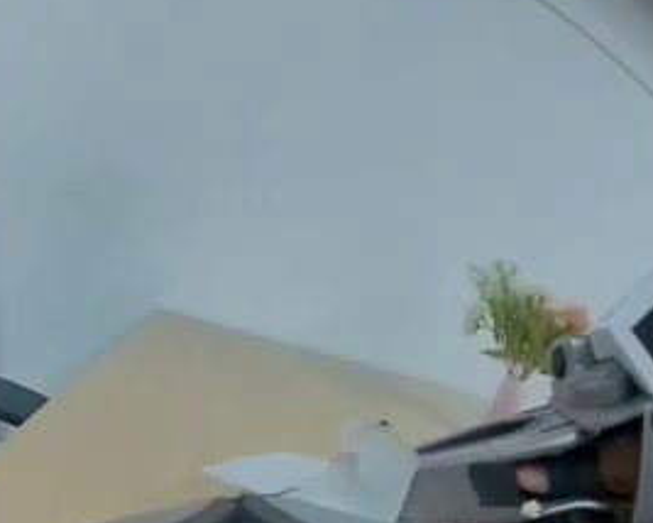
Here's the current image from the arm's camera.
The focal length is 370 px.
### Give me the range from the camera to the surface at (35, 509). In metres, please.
The camera is 0.132m from the surface at (35, 509).

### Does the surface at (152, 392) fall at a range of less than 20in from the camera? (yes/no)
yes

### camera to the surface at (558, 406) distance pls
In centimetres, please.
Close to 17.3cm.

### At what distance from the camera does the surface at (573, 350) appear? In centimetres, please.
It's roughly 17.7cm from the lens.

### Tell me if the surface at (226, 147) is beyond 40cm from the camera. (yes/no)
yes

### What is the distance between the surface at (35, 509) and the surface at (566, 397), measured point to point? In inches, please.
Roughly 11.4in in a straight line.

